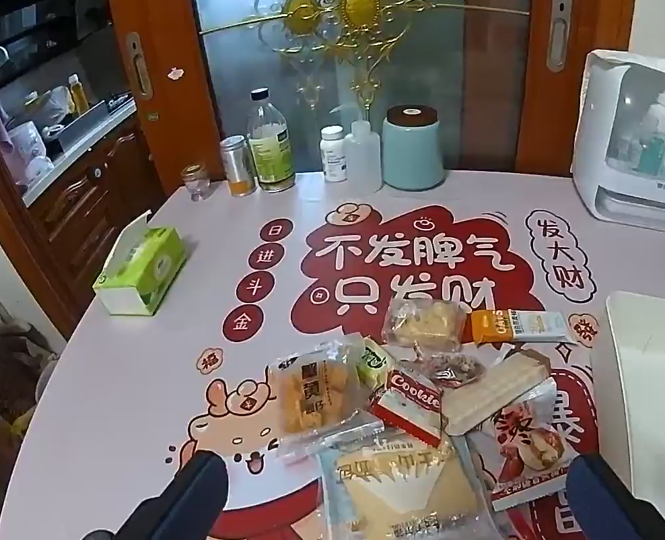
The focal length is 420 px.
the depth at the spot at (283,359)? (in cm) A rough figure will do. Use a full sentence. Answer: Along the camera's viewing axis, the spot at (283,359) is 48 centimeters out.
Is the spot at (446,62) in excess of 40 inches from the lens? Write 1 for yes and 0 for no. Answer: 0
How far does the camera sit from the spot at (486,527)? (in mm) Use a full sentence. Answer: The spot at (486,527) is at a depth of 280 millimeters.
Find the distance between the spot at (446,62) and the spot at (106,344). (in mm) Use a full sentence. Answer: The distance of the spot at (446,62) from the spot at (106,344) is about 741 millimeters.
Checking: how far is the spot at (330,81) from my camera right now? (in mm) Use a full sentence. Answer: The estimated depth of the spot at (330,81) from the camera is 742 millimeters.
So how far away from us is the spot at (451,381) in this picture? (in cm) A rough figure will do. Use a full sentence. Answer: From the lens, the spot at (451,381) is about 39 centimeters away.
